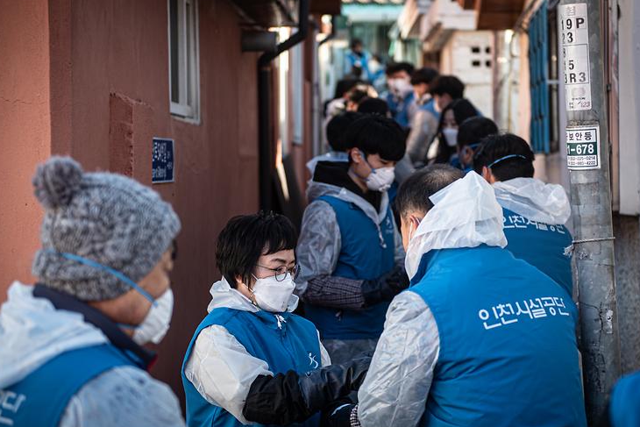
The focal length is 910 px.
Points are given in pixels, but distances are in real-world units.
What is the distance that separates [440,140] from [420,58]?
60.9 ft

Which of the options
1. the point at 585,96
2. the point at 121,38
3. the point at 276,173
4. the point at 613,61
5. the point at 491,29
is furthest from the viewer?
the point at 491,29

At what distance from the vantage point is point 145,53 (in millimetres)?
4641

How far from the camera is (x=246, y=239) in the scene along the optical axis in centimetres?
337

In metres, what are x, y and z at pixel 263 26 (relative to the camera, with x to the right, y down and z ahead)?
(-0.51, -1.68, 8.16)

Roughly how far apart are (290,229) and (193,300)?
2.36 metres

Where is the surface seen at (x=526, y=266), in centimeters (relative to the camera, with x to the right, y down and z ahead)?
(68, 17, 300)

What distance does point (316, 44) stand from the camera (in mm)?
16195

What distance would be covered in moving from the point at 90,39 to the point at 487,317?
2.03m

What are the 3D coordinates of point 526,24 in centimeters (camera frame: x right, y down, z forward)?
(223, -204, 981)

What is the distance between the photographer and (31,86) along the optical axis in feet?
11.1

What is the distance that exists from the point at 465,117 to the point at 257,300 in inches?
191

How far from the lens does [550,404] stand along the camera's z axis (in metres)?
2.77

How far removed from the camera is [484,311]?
2.77 meters

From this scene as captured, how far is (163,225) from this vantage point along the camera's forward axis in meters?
1.98

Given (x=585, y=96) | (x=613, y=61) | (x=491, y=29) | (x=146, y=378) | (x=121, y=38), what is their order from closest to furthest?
(x=146, y=378) < (x=585, y=96) < (x=121, y=38) < (x=613, y=61) < (x=491, y=29)

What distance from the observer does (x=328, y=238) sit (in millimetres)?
4608

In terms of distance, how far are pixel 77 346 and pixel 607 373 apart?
2.42 metres

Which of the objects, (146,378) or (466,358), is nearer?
(146,378)

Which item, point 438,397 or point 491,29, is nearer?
point 438,397

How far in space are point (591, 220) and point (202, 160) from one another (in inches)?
120

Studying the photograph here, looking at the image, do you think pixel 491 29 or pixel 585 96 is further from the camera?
pixel 491 29

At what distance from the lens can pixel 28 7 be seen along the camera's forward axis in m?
3.40
